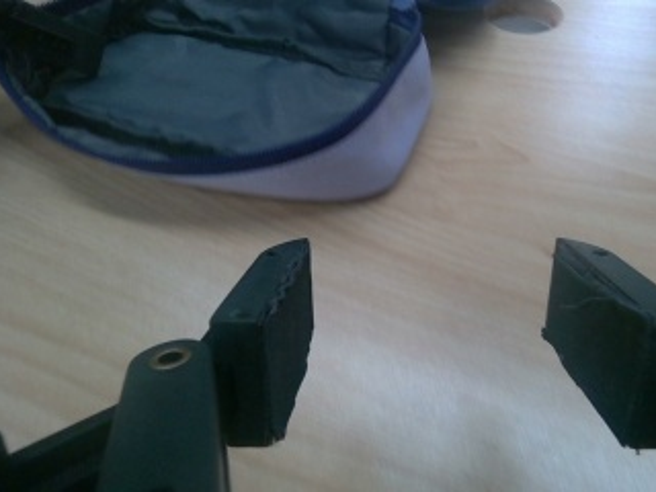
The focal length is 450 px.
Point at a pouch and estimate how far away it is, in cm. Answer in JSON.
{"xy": [253, 97], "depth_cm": 23.9}
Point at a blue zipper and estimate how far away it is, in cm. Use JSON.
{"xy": [187, 167], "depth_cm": 17.9}
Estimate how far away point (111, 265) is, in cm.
19.0
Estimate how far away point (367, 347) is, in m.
0.163
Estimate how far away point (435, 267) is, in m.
0.181
